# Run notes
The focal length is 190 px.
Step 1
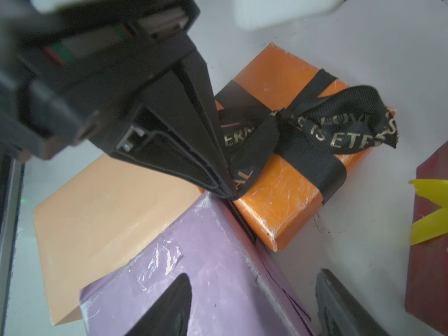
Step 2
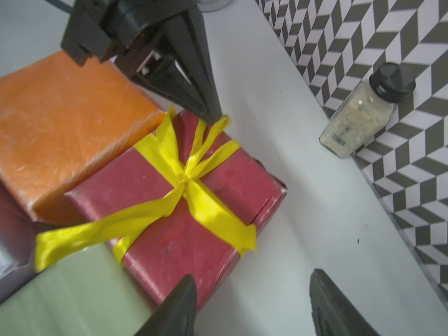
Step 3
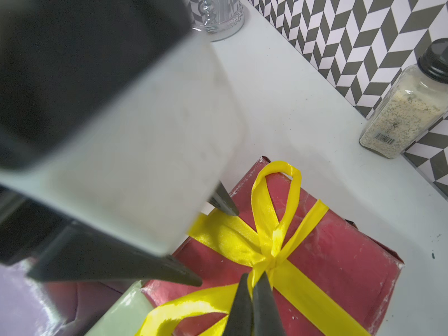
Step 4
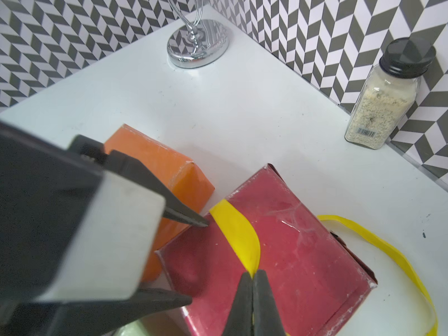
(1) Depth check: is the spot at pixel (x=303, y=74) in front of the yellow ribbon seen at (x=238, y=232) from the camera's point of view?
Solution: no
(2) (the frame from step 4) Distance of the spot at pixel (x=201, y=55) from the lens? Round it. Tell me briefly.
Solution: Looks like 44 cm.
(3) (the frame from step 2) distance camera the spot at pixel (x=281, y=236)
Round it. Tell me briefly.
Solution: 24 cm or so.
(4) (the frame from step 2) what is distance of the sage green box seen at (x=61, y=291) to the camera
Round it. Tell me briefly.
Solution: 15 cm, roughly.
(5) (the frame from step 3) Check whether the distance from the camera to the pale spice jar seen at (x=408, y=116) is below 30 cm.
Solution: yes
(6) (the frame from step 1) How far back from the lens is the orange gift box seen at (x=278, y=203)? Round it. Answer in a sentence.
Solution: I'd say 14 cm.
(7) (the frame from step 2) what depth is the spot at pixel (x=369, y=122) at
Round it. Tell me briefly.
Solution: Estimated at 24 cm.
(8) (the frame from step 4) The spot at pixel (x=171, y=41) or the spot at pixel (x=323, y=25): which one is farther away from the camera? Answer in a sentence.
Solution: I'd go with the spot at pixel (x=171, y=41).
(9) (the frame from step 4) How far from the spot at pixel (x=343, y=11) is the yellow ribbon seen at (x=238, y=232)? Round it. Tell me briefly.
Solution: Roughly 32 cm in a straight line.
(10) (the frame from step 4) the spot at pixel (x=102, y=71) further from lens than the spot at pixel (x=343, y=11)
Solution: yes
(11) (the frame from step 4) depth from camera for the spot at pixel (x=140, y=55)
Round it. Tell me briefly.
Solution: Somewhere near 51 cm.
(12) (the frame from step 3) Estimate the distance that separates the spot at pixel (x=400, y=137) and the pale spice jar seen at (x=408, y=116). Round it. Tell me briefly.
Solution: Just about 3 cm.
